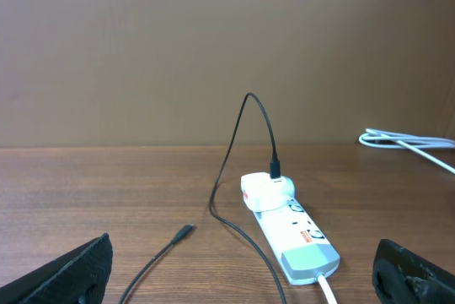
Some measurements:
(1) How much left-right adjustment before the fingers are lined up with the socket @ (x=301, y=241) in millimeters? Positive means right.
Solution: +67
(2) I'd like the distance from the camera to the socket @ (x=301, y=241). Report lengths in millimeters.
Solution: 319
